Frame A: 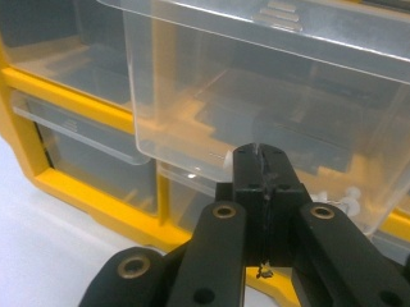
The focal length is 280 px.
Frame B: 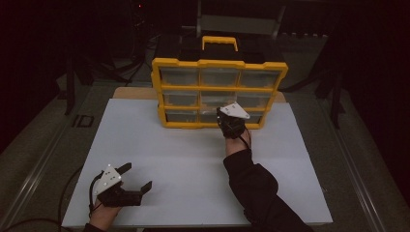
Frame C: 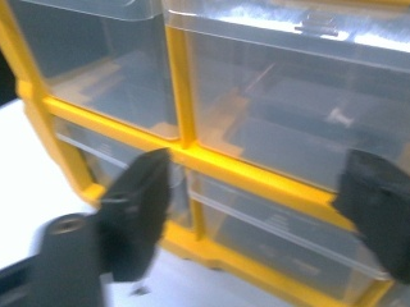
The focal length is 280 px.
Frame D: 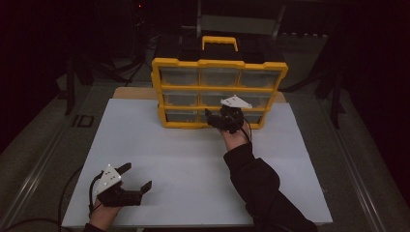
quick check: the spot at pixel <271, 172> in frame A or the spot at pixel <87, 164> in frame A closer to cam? the spot at pixel <271, 172> in frame A
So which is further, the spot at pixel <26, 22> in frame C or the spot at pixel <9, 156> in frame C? the spot at pixel <9, 156> in frame C
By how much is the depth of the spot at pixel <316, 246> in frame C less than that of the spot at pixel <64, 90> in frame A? 47 millimetres
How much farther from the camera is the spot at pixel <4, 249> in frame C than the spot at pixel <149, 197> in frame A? 44 millimetres
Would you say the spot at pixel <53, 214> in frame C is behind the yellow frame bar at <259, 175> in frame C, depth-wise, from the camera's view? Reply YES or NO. YES
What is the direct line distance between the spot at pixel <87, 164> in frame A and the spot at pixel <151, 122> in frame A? 93 millimetres
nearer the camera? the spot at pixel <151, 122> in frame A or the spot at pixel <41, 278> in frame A the spot at pixel <151, 122> in frame A
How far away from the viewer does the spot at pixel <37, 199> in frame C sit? 295 millimetres
